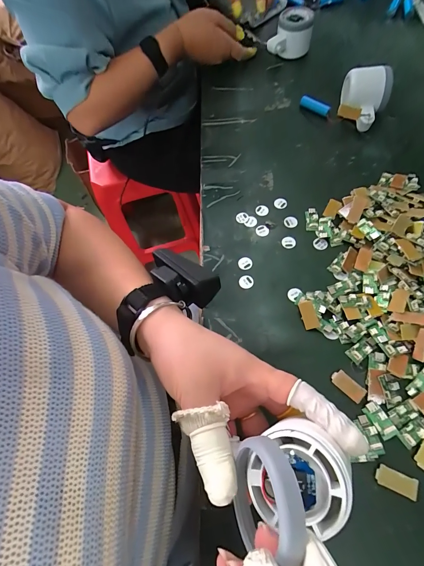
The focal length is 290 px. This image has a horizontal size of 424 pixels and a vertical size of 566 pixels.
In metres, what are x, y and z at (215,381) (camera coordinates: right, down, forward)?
(0.003, 0.068, 0.201)

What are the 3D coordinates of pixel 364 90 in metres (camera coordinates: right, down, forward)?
(0.232, -0.292, 0.441)

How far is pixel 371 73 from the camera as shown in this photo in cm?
43.4

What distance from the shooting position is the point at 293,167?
1.423 ft

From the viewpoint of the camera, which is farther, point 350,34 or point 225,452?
point 350,34

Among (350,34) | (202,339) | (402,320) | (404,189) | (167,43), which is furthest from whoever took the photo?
(350,34)

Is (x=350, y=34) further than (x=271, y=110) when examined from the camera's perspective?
Yes

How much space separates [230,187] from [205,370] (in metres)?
0.298

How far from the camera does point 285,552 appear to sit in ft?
0.418

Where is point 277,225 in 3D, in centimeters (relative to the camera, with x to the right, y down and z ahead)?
(8.7, -7.6, 38.6)

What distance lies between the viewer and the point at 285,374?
0.675 ft

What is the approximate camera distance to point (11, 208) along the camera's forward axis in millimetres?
237

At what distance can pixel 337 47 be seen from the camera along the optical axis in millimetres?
629

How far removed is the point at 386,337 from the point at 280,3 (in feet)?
3.000

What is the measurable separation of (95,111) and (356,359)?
54.4cm

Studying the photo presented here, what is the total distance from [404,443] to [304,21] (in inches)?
27.82

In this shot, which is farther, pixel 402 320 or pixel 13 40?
pixel 13 40

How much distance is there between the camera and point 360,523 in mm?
244

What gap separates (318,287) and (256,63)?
539 mm

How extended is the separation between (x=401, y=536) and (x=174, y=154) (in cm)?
79.0

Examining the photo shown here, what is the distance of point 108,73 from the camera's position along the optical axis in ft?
1.605

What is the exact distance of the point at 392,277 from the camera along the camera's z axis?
12.96 inches

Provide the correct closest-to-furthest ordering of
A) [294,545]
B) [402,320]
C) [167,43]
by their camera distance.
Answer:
1. [294,545]
2. [402,320]
3. [167,43]
